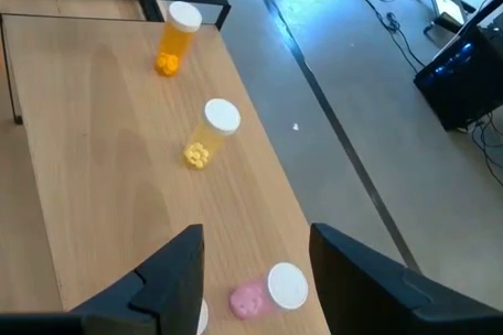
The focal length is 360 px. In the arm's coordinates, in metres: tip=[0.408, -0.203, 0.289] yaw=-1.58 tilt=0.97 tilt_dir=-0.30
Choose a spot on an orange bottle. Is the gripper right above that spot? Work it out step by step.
Orange bottle: at (174, 38)
Going straight down, the gripper lands at: (157, 320)
Gap right in the picture ≈ -0.020 m, after correcting for the viewing angle (in raw pixels, the point is right of the landing spot)
Gap up in the picture ≈ 0.205 m
Picture right, in the arm's axes = (cos(yaw), sin(yaw)) = (cos(-1.58), sin(-1.58)) = (-0.009, -1.000)
Picture up, in the arm's axes = (-sin(yaw), cos(yaw)) = (1.000, -0.009)
Move = gap right × picture right + gap up × picture up = -0.020 × (-0.009, -1.000) + 0.205 × (1.000, -0.009) = (0.205, 0.018) m
Goal = tip + move = (0.408, -0.203) + (0.205, 0.018) = (0.613, -0.185) m
Distance to move = √(0.205² + 0.018²) = 0.206 m
Lined up (within 0.02 m)? 0.206 ≥ 0.02, so no
